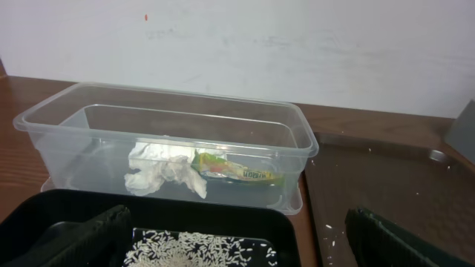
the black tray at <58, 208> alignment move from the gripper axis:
left 19.3 cm, then down 11.1 cm
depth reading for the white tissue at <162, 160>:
26.1 cm
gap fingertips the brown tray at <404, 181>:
40.0 cm
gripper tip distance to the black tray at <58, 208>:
25.4 cm
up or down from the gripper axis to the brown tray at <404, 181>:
down
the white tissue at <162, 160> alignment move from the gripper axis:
left 8.3 cm, then down 6.9 cm
